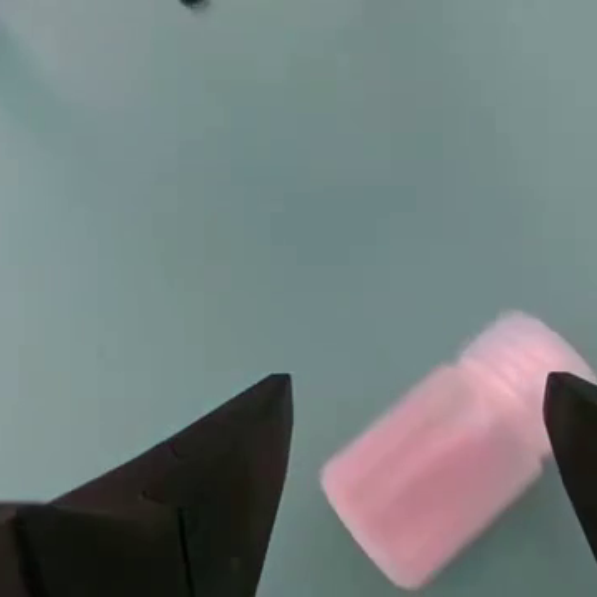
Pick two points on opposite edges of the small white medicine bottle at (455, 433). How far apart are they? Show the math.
Actual size: about 3.5 cm
Endpoints: (415, 387), (513, 501)
Apparent size = sqrt((513 - 415)^2 + (501 - 387)^2) = 150 px
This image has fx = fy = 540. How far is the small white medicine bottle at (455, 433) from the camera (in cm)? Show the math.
Depth = focal length * actual size / apparent size = 540 * 3.5 / 150 = 12.6 cm
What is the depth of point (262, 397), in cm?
9.2
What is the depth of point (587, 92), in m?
0.185
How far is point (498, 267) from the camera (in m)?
0.165
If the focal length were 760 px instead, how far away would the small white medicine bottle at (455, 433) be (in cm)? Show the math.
Depth = focal length * actual size / apparent size = 760 * 3.5 / 150 = 17.7 cm
